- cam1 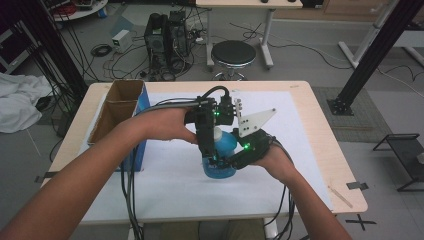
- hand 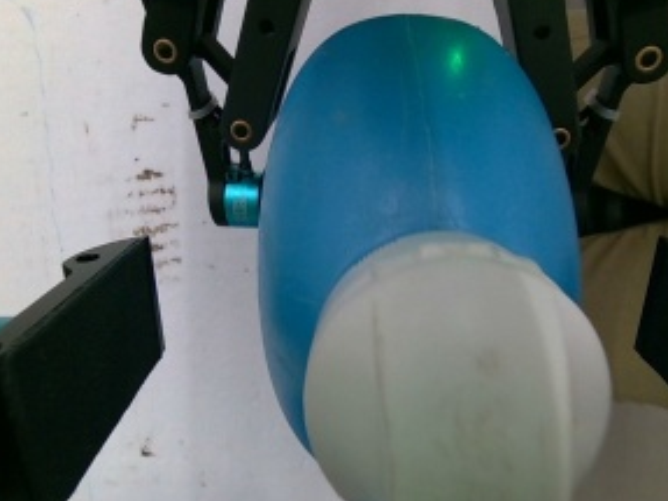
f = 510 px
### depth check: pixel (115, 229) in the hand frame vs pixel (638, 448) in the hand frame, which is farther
pixel (638, 448) in the hand frame

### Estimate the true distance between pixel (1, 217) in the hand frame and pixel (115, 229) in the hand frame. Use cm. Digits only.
7.3

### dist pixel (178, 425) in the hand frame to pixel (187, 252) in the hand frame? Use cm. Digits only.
11.3

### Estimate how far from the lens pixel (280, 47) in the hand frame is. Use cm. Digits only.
11.2

